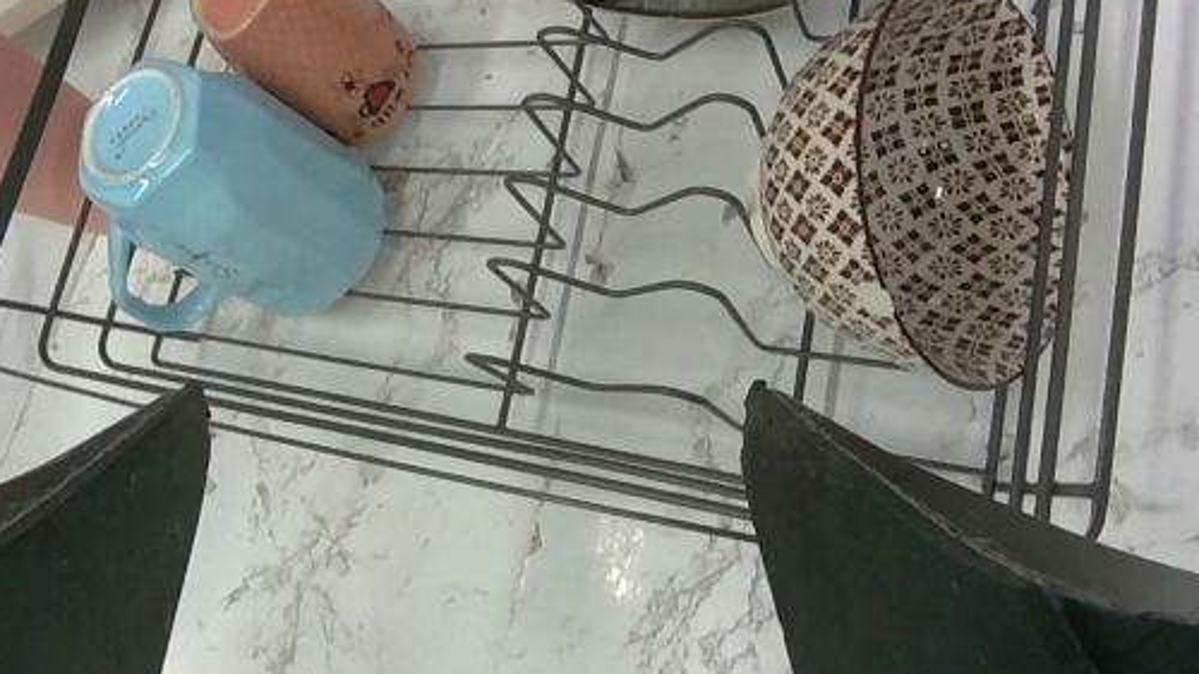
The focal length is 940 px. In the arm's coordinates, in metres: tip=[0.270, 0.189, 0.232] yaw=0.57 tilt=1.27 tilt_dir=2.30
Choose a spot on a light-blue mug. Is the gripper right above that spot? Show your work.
Light-blue mug: at (209, 178)
Where the gripper would land: (754, 538)
Error right in the image ~ -0.152 m
Error up in the image ~ 0.120 m
Image right, in the arm's axes = (cos(yaw), sin(yaw)) = (cos(0.57), sin(0.57)) = (0.842, 0.540)
Image up, in the arm's axes = (-sin(yaw), cos(yaw)) = (-0.540, 0.842)
Move = error right * image right + error up * image up = -0.152 * (0.842, 0.540) + 0.120 * (-0.540, 0.842) = (-0.193, 0.019) m
Goal = tip + move = (0.270, 0.189) + (-0.193, 0.019) = (0.077, 0.208) m
Distance to move = sqrt((-0.193)**2 + 0.019**2) = 0.194 m
Lined up (within 0.02 m)? 0.194 >= 0.02, so no
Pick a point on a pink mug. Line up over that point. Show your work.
Pink mug: at (288, 22)
Where the gripper would land: (754, 538)
Error right in the image ~ -0.138 m
Error up in the image ~ 0.193 m
Image right, in the arm's axes = (cos(yaw), sin(yaw)) = (cos(0.57), sin(0.57)) = (0.842, 0.540)
Image up, in the arm's axes = (-sin(yaw), cos(yaw)) = (-0.540, 0.842)
Move = error right * image right + error up * image up = -0.138 * (0.842, 0.540) + 0.193 * (-0.540, 0.842) = (-0.220, 0.088) m
Goal = tip + move = (0.270, 0.189) + (-0.220, 0.088) = (0.050, 0.277) m
Distance to move = sqrt((-0.220)**2 + 0.088**2) = 0.237 m
Already lined up (within 0.02 m)? 0.237 >= 0.02, so no
